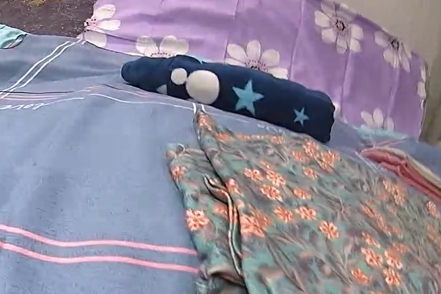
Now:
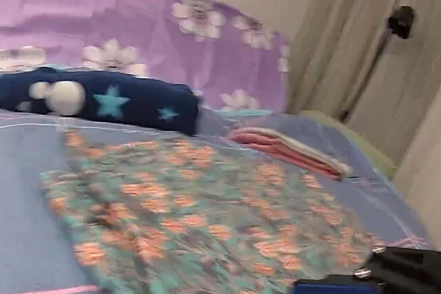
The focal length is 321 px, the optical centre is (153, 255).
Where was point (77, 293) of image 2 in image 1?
[176, 252]
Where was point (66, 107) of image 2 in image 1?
[202, 95]
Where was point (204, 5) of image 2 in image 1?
[345, 17]
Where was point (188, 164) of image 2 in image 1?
[313, 163]
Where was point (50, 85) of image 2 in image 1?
[189, 72]
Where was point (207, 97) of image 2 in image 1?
[345, 111]
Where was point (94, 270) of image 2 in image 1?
[197, 235]
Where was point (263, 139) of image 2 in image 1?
[394, 159]
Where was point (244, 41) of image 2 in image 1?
[384, 59]
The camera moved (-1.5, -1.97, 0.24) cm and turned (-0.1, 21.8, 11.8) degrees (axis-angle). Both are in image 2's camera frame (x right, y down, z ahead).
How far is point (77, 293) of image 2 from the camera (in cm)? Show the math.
In image 1: (176, 252)
Lens distortion: small
With the camera's turn undone = (176, 252) rotated by (0.1, -21.8, -11.8) degrees = (50, 260)
Parallax in y = 260 - 293 = -33 px
Pixels from centre = 260 - 255 = 5 px
Depth = (focal length · move down - pixels from centre · move ahead) / parallax = (321 · (-1.97) - 5 · 0.24) / (-33) = (-632.37 - 1.2) / (-33) = -633.57 / (-33) = 19.2 cm
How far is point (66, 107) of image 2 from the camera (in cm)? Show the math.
In image 1: (202, 95)
Lens distortion: too large to triangulate
Depth ≈ 48.3 cm
